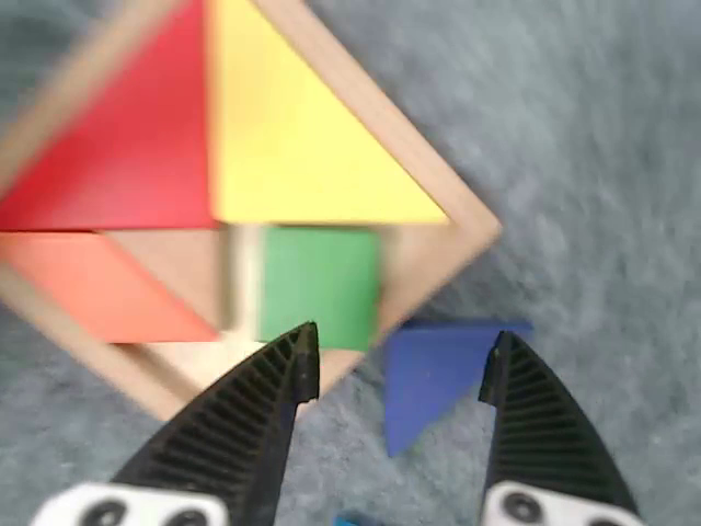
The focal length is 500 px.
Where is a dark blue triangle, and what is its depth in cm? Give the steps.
Pixel: (433, 367)
Edge pixels: (403, 327), (463, 394)
Size in pixels = sqrt((463 - 403)**2 + (394 - 327)**2) = 90 px
Physical size ~ 3.3 cm
Distance from the camera = focal length * physical size / size in pixels = 500 * 3.3 / 90 = 18.3 cm
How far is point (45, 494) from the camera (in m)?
0.184
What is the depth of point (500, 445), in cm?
8.7
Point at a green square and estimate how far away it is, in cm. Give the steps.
Pixel: (320, 285)
Edge pixels: (261, 283), (378, 290)
Size in pixels = sqrt((378 - 261)**2 + (290 - 283)**2) = 117 px
Physical size ~ 3.7 cm
Distance from the camera = focal length * physical size / size in pixels = 500 * 3.7 / 117 = 15.8 cm
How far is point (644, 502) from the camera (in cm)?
20.0
